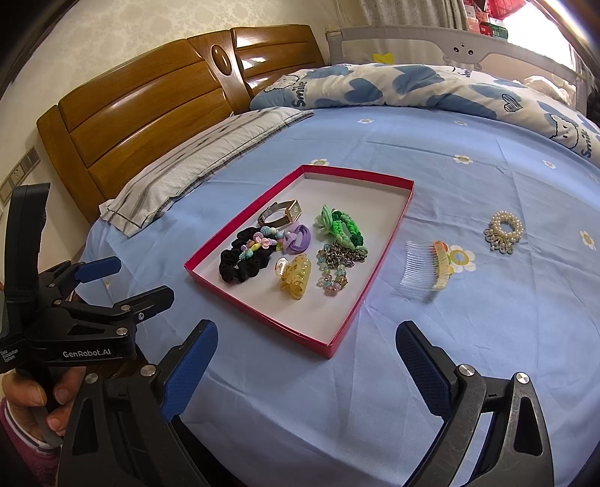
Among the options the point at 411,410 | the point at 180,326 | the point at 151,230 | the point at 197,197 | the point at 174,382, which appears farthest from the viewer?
the point at 197,197

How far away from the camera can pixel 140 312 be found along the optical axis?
12.0cm

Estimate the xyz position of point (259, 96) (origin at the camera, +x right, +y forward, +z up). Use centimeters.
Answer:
(-20.7, 84.5, 73.0)

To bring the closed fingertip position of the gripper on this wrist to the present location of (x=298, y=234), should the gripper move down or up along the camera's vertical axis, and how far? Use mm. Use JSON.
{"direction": "up", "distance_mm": 67}

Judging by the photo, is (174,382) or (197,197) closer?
(174,382)

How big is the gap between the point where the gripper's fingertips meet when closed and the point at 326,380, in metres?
0.079

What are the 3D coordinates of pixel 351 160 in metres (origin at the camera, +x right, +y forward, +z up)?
(0.097, 0.444, 0.201)

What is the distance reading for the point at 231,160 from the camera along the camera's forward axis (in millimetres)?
590

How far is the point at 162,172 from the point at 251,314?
0.530 m

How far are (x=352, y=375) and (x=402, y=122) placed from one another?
2.259ft

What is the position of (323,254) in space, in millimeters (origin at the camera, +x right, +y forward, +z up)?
(21, 271, 3)

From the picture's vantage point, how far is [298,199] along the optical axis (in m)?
0.378

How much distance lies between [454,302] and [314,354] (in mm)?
147

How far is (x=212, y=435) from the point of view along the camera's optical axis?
151 mm

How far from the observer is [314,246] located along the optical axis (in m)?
0.291

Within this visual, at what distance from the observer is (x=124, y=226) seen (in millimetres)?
452

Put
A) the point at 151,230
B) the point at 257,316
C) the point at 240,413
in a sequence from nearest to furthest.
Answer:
the point at 240,413
the point at 257,316
the point at 151,230

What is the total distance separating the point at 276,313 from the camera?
0.230 meters

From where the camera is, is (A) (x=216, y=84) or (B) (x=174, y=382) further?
(A) (x=216, y=84)

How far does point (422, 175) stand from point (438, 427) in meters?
0.390

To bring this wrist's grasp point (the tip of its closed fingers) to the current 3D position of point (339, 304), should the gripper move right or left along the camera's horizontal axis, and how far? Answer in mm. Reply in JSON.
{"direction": "right", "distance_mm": 33}

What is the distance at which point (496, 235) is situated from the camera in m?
0.234

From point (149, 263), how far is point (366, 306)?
13.82 inches

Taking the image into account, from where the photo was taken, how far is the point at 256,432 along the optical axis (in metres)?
0.147

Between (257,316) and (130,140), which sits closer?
(257,316)

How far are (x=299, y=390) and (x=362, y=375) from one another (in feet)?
0.176

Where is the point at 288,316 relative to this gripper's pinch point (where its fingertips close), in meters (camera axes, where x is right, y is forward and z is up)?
(-0.017, 0.096, -0.023)
